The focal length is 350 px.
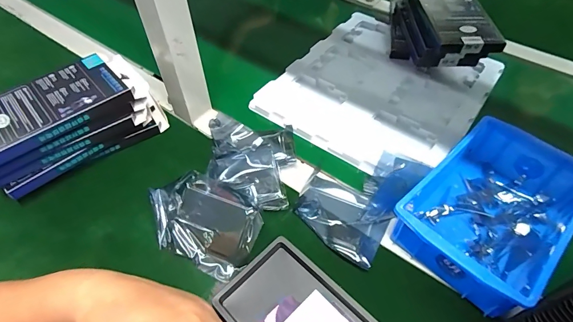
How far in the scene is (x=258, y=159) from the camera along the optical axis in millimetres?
425

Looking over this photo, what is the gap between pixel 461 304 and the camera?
13.43 inches

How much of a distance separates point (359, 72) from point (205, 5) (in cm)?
44.4

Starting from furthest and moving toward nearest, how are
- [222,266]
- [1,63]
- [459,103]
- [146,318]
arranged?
[1,63]
[459,103]
[222,266]
[146,318]

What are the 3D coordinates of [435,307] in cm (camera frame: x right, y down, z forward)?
(14.6, 14.3, 34.1)

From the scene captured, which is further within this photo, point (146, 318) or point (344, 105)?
point (344, 105)

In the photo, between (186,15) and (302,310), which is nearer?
(302,310)

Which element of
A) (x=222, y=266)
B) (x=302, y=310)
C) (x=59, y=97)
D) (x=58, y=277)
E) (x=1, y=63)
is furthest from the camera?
(x=1, y=63)

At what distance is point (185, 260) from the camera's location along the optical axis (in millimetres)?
371

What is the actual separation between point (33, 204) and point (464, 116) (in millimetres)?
570

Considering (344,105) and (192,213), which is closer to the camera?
(192,213)

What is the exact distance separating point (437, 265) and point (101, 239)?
1.174 ft

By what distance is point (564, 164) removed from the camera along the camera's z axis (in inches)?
15.38

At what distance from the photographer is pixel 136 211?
404mm

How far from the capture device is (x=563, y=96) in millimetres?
1068

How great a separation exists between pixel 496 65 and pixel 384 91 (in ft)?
0.657

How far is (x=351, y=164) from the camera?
454mm

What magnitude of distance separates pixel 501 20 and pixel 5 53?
3.134 feet

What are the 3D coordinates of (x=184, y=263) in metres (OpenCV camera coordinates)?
(-0.109, 0.109, 0.370)

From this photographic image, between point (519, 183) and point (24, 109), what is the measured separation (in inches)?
23.10

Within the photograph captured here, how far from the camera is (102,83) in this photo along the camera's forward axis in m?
0.425

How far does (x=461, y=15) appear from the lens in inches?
21.27

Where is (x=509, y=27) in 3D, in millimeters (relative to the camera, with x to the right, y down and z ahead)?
(455, -273, 714)
